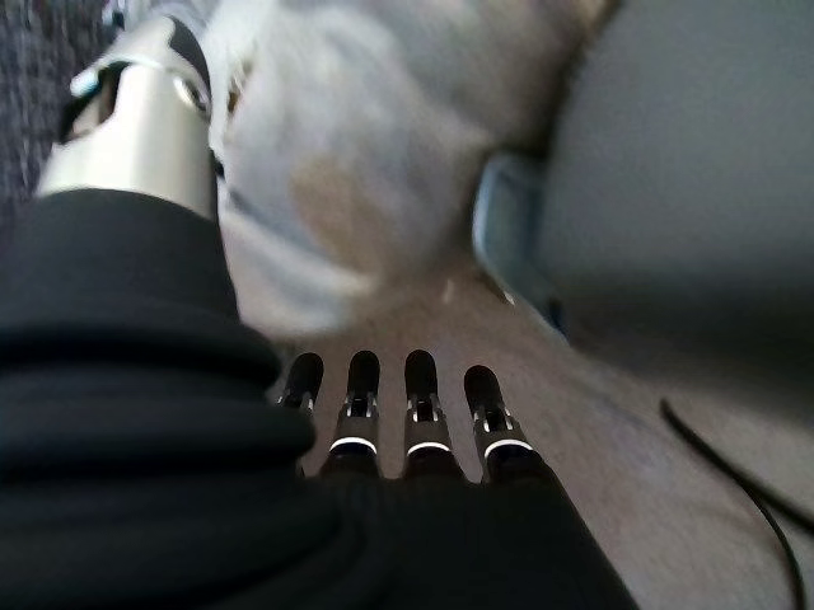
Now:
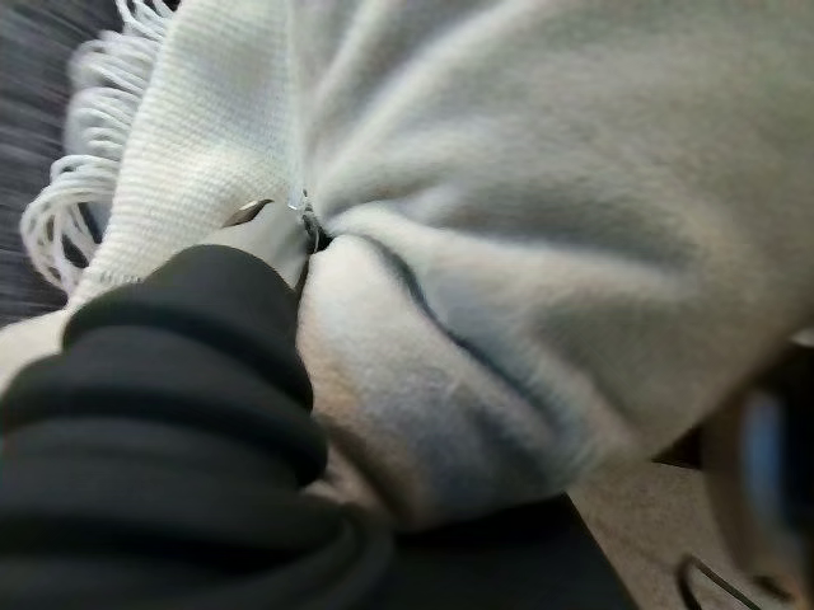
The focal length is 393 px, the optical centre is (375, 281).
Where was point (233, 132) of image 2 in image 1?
out of view
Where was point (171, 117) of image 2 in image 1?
out of view
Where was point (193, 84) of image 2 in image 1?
out of view
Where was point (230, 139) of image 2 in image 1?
out of view
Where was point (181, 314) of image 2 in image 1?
on the gripper
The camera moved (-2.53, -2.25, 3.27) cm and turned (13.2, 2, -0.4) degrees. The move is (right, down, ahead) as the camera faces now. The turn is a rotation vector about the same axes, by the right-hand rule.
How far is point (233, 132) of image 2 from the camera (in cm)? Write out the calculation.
Same point in image 1: out of view, so can't triangulate
Depth by eye ≈ 9.7 cm
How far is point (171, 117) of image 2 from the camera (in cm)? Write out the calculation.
Same point in image 1: out of view, so can't triangulate
Depth by eye ≈ 9.6 cm
